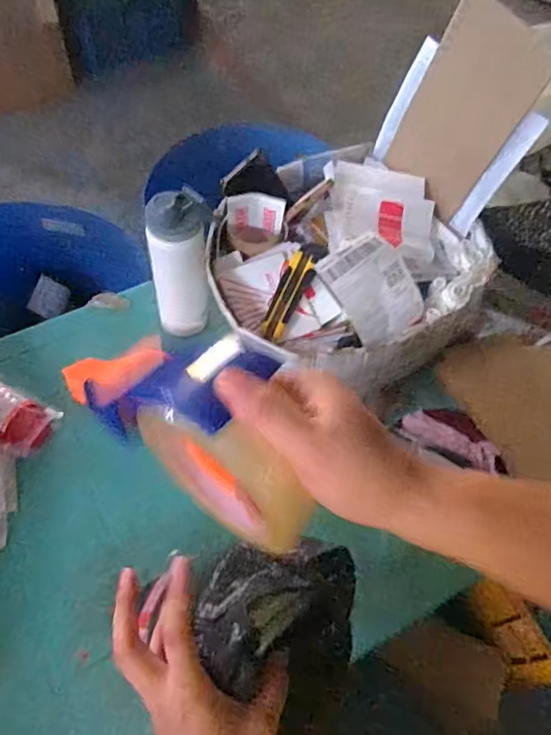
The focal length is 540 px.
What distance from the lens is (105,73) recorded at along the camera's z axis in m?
2.328

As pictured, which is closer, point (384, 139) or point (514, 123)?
point (514, 123)

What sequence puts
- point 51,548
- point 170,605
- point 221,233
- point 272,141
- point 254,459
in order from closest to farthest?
1. point 254,459
2. point 170,605
3. point 51,548
4. point 221,233
5. point 272,141

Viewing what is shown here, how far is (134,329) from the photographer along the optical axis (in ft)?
2.875

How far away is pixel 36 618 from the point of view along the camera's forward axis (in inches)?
24.13

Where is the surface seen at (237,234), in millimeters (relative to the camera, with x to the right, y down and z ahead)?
(-56, -192, 764)

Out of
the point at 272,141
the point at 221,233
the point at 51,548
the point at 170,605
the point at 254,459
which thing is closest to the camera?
the point at 254,459

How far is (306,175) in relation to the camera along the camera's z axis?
848 mm

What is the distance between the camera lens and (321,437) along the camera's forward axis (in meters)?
0.271

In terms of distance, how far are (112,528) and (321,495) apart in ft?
1.577

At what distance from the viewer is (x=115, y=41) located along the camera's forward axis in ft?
7.552

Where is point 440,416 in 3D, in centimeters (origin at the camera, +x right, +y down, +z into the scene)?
(22.3, 6.5, 75.8)

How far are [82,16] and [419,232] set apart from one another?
7.245 ft

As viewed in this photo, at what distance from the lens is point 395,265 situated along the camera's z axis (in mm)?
672

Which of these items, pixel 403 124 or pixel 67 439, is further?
pixel 403 124

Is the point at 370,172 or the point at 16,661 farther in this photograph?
the point at 370,172

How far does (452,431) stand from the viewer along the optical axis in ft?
2.458

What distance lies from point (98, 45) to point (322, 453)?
102.81 inches

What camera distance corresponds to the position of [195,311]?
778 mm

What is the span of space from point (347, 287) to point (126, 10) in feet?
7.603

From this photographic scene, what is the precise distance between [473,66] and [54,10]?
7.265ft

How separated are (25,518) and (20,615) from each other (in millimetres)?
110

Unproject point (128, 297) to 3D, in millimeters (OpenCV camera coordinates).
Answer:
(-246, -117, 878)
